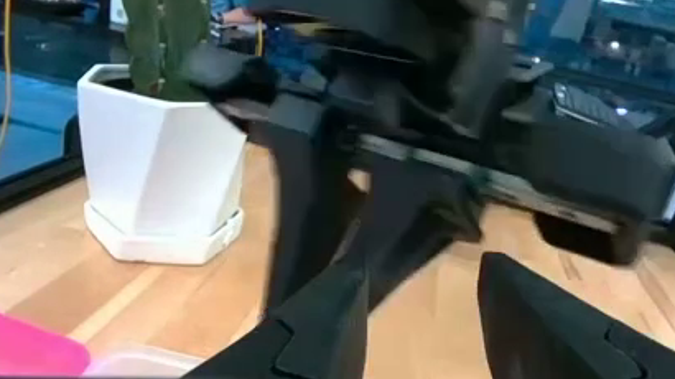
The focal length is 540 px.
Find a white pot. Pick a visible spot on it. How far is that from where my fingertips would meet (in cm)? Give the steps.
Where the fingertips would meet: at (428, 280), depth ≈ 11.0 cm
White pot: at (163, 147), depth ≈ 38.7 cm
Ahead = object depth - fingertip depth = 38.7 - 11.0 = 27.7 cm
Right of the fingertips ≈ -16.7 cm
Down from the fingertips ≈ -4.8 cm
Straight-line distance = √(ahead² + right² + down²) = √(27.7² + (-16.7)² + (-4.8)²) = 32.7 cm
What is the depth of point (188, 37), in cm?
40.7
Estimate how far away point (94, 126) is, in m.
0.40
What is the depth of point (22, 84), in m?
3.69
